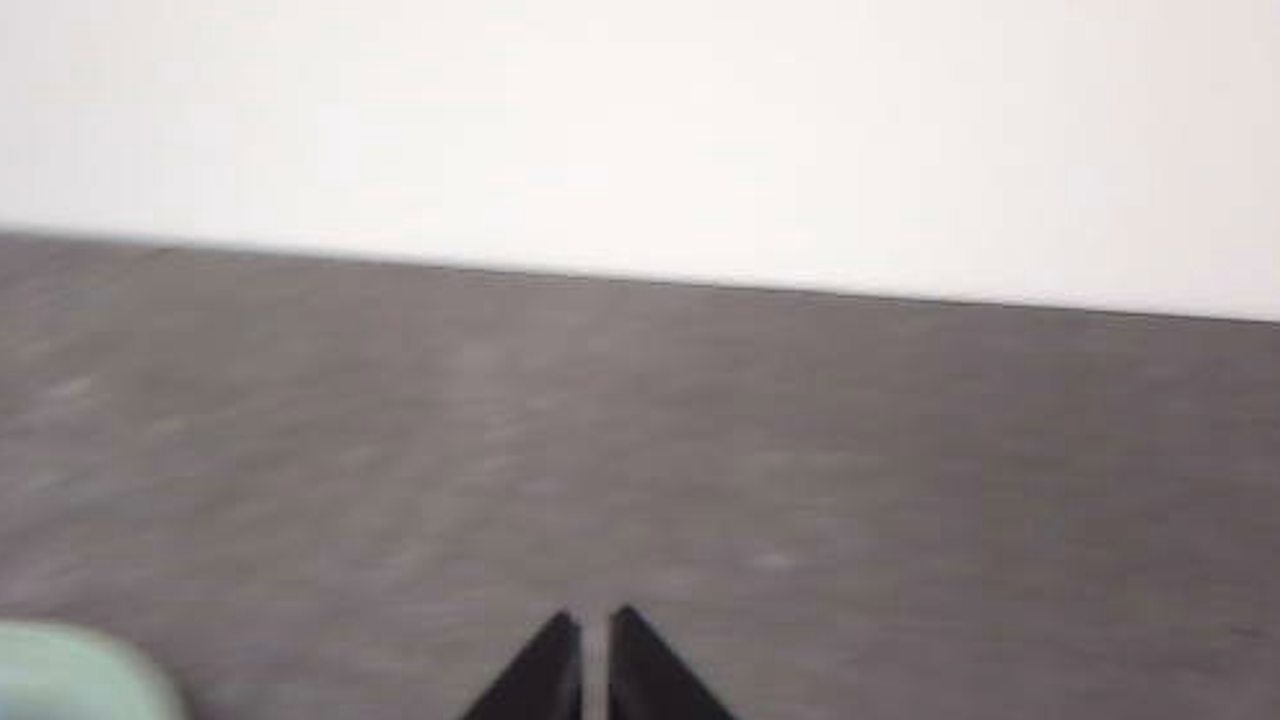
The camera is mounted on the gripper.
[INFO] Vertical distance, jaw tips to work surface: 24.2 cm.
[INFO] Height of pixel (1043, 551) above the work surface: 0.0 cm.
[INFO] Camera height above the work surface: 32.9 cm.
